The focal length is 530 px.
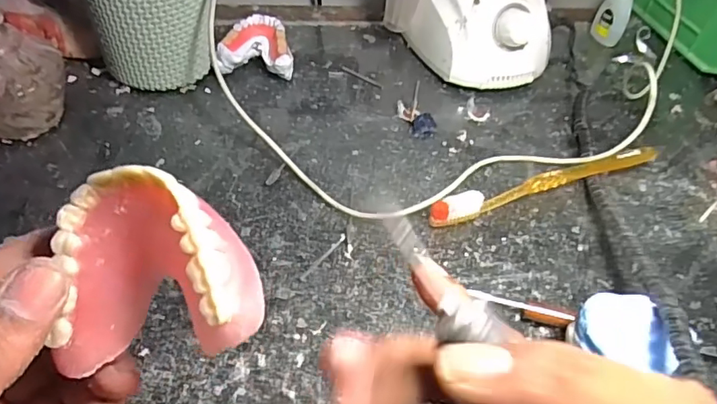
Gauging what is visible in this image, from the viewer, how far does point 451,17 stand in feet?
1.46

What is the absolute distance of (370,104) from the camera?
1.455 ft

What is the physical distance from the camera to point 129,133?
1.279 feet

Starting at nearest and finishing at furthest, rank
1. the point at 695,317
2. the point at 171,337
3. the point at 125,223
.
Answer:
the point at 125,223, the point at 171,337, the point at 695,317

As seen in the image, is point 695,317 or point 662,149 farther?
point 662,149

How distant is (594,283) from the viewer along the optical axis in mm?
340

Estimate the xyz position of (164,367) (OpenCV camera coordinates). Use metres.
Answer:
(-0.101, 0.087, 0.274)

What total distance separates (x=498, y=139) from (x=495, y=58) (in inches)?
2.85

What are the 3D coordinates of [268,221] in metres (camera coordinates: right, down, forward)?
(-0.059, 0.013, 0.348)

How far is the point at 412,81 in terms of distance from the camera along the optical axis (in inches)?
18.57

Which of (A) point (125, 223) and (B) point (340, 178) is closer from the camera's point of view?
(A) point (125, 223)

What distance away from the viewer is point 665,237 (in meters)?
0.37

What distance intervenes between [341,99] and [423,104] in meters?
0.07

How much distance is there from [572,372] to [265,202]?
0.28m

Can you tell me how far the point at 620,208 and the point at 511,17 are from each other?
0.568 ft

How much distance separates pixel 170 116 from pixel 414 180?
0.632 feet

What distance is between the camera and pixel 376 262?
1.092 feet

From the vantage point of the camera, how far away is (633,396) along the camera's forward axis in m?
0.10

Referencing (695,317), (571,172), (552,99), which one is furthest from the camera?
(552,99)

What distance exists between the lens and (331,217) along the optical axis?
1.162 ft

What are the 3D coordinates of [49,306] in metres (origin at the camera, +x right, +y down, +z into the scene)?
(-0.082, 0.028, 0.138)

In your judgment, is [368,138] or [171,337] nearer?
[171,337]

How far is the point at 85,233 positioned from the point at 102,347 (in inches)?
1.33
